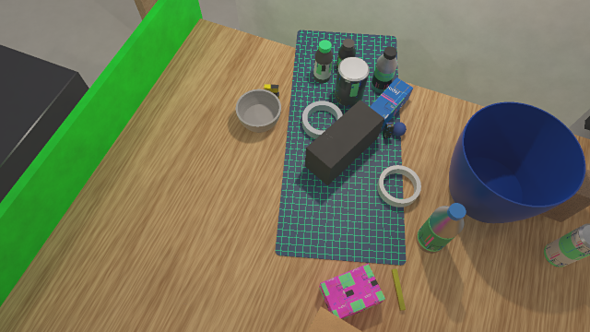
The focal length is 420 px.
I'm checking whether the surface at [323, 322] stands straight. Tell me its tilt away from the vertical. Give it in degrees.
90 deg

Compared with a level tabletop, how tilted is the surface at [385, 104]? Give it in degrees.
0 deg

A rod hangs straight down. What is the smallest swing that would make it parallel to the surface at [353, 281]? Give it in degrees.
90 deg

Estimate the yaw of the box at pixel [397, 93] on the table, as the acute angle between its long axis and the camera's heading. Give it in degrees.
39 deg

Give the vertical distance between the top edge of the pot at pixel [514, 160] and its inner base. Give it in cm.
17.7 centimeters

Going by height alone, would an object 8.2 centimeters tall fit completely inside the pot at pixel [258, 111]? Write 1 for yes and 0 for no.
0

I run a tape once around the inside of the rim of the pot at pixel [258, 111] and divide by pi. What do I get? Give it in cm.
10.1 centimeters

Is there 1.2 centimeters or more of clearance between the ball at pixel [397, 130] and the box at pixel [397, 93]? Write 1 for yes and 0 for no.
1

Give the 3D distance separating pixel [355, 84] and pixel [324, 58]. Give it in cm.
10.8 centimeters

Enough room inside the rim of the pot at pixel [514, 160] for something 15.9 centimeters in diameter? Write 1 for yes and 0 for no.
1

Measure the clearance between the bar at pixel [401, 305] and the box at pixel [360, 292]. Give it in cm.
3.4 centimeters

